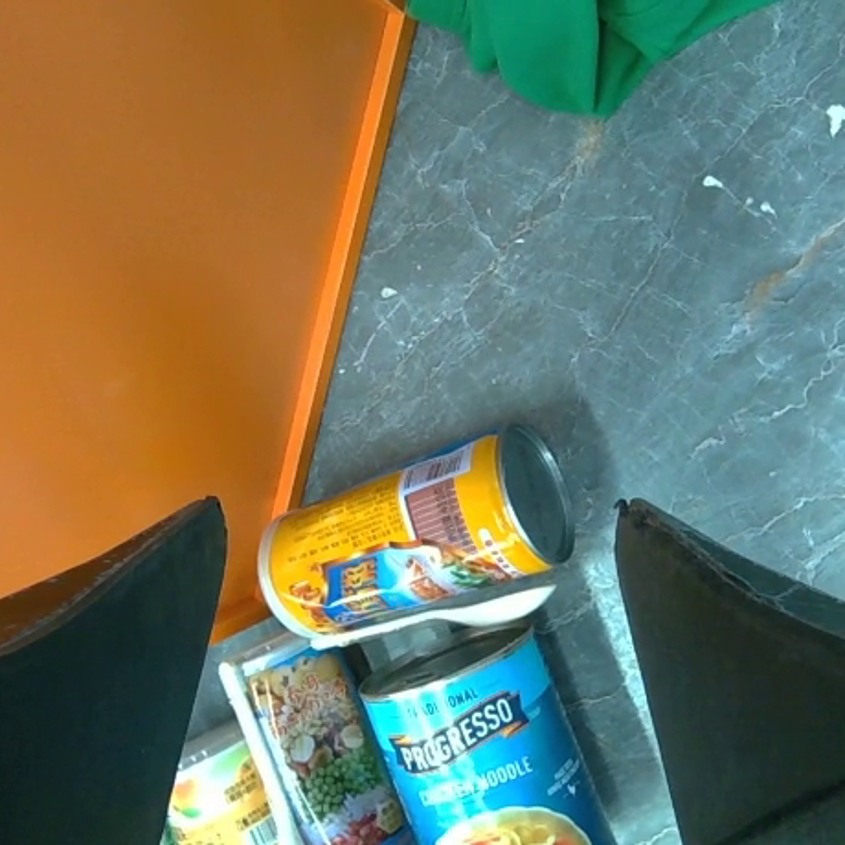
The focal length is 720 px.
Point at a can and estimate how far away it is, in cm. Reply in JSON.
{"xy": [482, 754], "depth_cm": 28.6}
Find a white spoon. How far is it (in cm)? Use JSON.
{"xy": [236, 689], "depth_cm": 36.0}
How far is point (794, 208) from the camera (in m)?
0.28
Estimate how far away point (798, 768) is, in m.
0.08
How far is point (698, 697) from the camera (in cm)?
10.5
